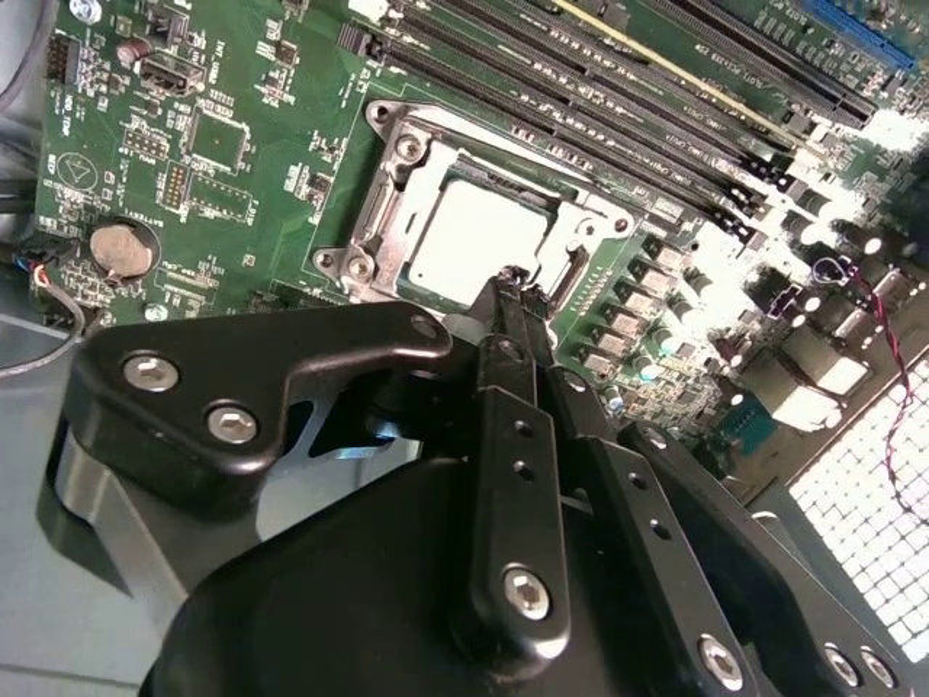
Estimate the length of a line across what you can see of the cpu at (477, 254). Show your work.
Actual span ≈ 4.2 cm
Endpoints: (457, 301), (503, 196)
Apparent span = √((503 - 457)² + (301 - 196)²) = 115 px
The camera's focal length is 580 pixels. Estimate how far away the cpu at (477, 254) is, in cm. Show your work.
Depth = focal length × actual span / apparent span = 580 × 4.2 / 115 = 21.2 cm
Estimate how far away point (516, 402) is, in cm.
10.0
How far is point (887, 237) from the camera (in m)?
0.218
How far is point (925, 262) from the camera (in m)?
0.216
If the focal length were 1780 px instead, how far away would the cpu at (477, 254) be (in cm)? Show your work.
Depth = focal length × actual span / apparent span = 1780 × 4.2 / 115 = 65.0 cm
